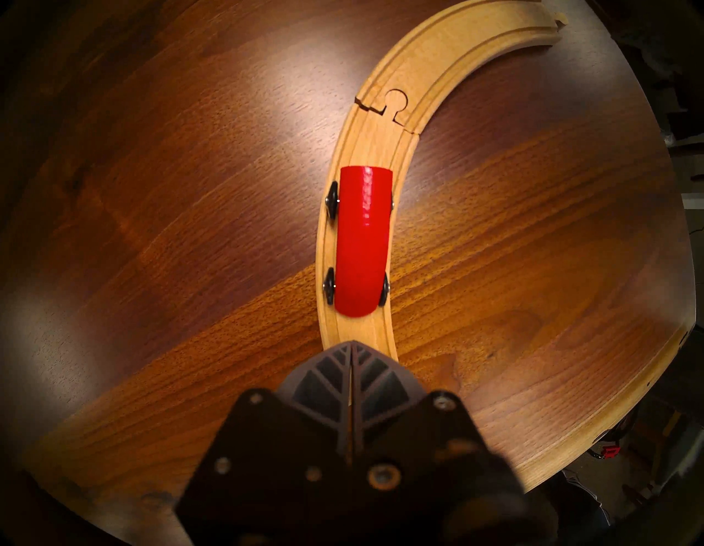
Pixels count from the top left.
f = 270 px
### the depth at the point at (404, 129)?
About 13.6 centimetres.

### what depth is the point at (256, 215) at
About 14.7 centimetres.

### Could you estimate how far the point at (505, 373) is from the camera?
About 17.0 centimetres.

